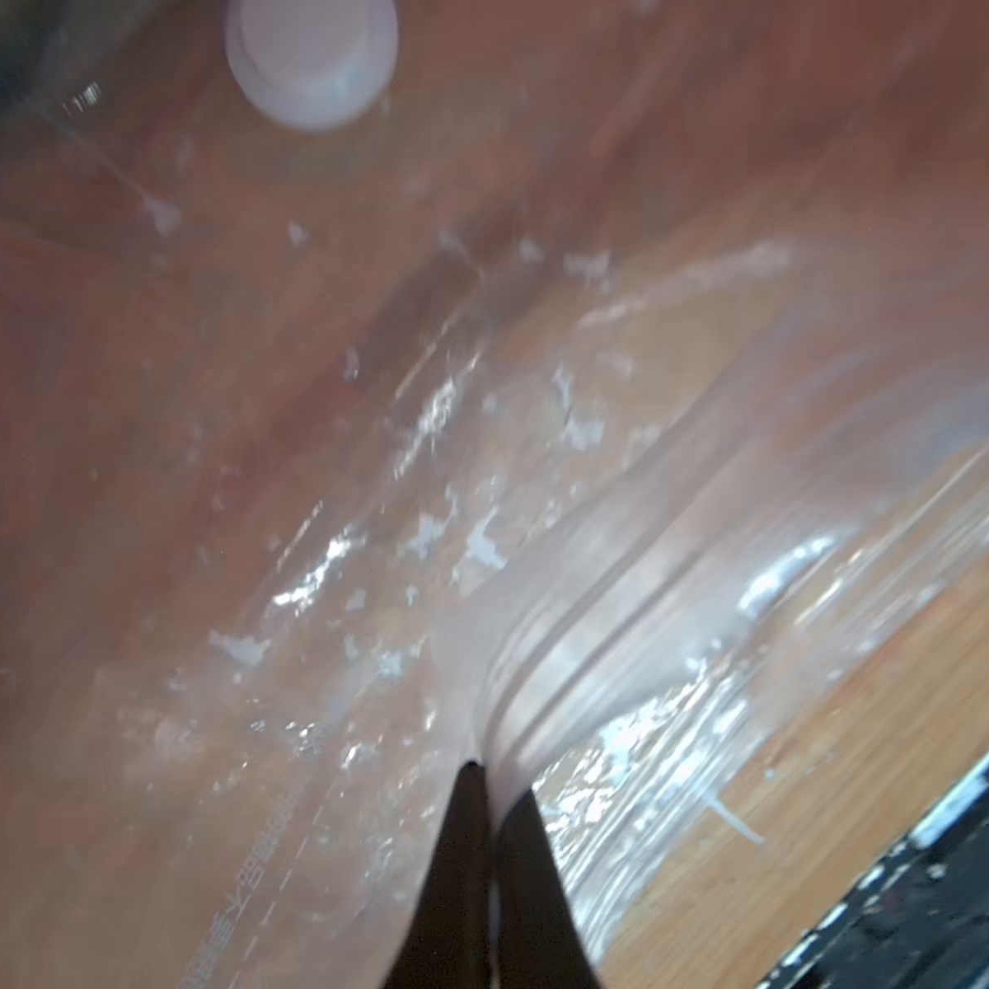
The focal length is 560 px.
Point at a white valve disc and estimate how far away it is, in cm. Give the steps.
Pixel: (311, 59)
Endpoints: (229, 65), (395, 65)
Apparent size = 395 - 229 = 166 px
Real size ≈ 5.4 cm
Depth = focal length * real size / apparent size = 560 * 5.4 / 166 = 18.2 cm
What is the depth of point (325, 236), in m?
0.188
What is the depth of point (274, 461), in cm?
19.2
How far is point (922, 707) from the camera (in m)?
0.214
